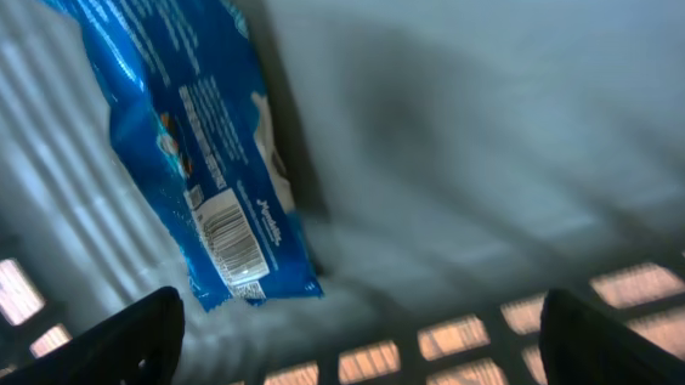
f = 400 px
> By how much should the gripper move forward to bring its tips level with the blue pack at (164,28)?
The gripper's remaining advance to be level with the blue pack is 2.2 in.
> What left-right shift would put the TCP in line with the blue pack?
The side-to-side move that centers the gripper on the blue pack is 2.3 in left.
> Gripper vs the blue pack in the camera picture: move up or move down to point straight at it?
Per the wrist feed, pointing the jaws at the blue pack needs a move up.
